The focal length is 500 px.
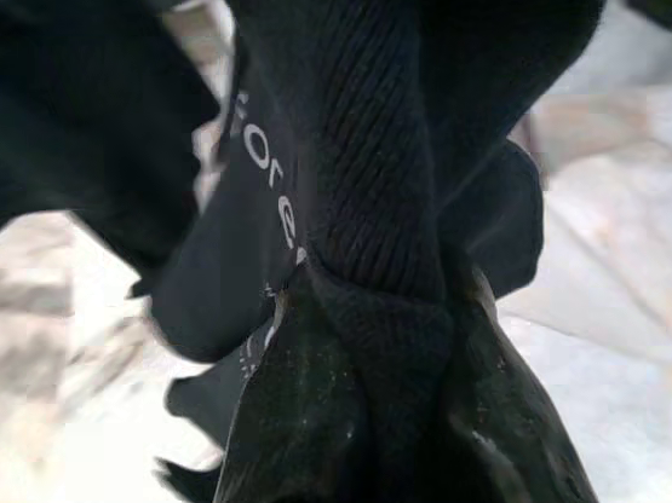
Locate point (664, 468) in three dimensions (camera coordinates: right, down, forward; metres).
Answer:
(0.425, 0.281, 0.630)

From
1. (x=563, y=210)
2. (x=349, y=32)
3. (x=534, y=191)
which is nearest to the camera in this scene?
(x=349, y=32)

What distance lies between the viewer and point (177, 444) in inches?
30.80

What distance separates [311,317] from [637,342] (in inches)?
31.33

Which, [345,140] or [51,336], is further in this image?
[51,336]

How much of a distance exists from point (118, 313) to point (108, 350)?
67 mm

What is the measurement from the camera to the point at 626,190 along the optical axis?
0.81 meters

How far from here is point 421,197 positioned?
57mm

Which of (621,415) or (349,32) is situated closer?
(349,32)

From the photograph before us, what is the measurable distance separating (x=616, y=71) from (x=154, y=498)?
108.4 centimetres

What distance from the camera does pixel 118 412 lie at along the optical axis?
82.4 centimetres

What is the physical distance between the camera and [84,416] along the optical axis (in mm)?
832

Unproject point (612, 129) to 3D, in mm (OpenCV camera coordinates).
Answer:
(488, -215, 855)

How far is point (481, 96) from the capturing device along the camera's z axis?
0.07 m

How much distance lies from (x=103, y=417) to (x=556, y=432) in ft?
2.99

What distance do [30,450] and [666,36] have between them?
1355mm

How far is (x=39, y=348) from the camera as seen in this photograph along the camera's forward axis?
90.4 centimetres

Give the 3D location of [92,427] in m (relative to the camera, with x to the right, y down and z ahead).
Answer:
(-0.406, 0.294, 0.821)

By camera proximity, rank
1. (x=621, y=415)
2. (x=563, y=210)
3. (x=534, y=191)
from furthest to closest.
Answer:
(x=563, y=210), (x=621, y=415), (x=534, y=191)

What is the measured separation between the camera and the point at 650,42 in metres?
0.91

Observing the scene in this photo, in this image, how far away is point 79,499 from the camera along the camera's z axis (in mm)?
777

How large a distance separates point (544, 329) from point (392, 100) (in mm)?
767

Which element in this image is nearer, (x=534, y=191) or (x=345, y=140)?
(x=345, y=140)
